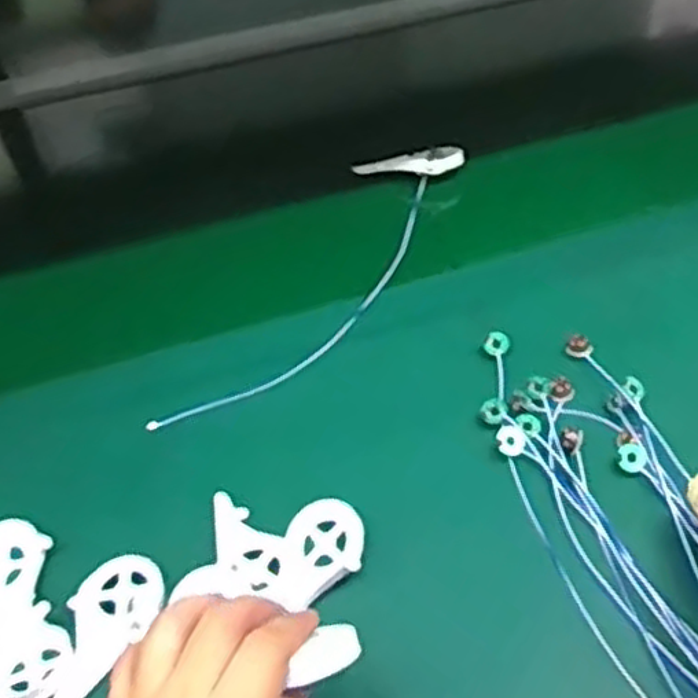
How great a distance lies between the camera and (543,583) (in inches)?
19.99

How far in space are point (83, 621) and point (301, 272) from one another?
345mm

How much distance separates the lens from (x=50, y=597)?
1.745 ft

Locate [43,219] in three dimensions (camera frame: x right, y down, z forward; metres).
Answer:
(-0.467, -0.208, 1.405)

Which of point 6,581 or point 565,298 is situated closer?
point 6,581

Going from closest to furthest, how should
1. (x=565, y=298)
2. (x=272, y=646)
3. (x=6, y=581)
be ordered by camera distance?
(x=272, y=646) → (x=6, y=581) → (x=565, y=298)

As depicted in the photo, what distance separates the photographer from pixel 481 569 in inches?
20.51

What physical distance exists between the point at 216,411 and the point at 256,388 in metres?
0.031

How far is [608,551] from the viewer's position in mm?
509

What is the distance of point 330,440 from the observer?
577 mm

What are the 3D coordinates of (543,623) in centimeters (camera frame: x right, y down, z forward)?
(10.9, 14.9, 49.7)

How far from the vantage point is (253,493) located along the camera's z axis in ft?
1.846

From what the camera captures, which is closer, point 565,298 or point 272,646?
point 272,646

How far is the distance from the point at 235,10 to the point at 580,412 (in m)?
1.064

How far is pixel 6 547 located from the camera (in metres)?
0.561

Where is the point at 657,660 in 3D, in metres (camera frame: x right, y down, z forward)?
(0.162, 0.160, 0.464)

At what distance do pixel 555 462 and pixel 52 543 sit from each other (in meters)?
0.305

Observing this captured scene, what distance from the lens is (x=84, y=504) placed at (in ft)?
1.881

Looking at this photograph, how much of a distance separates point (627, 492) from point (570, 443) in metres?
0.045

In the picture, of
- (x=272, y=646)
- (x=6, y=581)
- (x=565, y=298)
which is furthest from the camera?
(x=565, y=298)

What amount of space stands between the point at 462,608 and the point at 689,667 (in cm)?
12.4

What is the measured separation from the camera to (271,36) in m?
0.981
